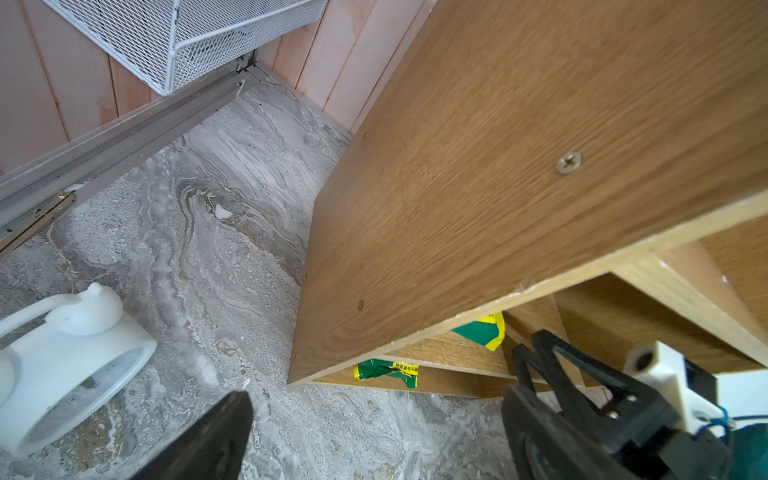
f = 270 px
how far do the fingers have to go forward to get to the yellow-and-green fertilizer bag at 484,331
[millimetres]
98 millimetres.
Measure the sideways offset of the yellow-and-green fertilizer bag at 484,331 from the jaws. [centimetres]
Should be 8.4 centimetres right.
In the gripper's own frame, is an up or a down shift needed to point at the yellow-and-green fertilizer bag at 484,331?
Shift down.
